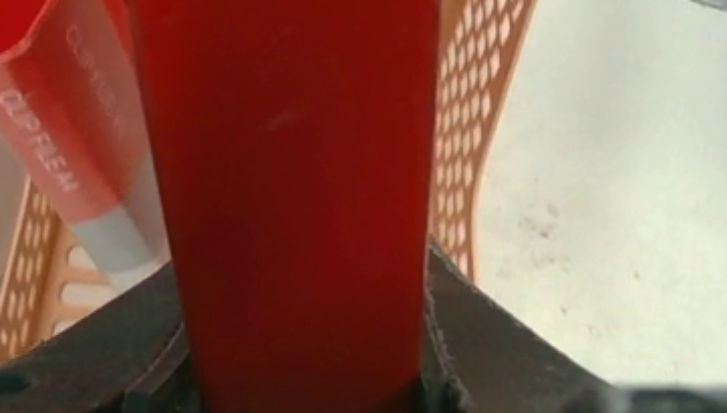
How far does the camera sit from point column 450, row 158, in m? Approximately 0.551 m.
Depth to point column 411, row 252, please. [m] Approximately 0.076 m.
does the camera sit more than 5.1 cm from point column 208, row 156 yes
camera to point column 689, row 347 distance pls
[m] Close to 0.581 m.
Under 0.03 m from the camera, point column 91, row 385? no
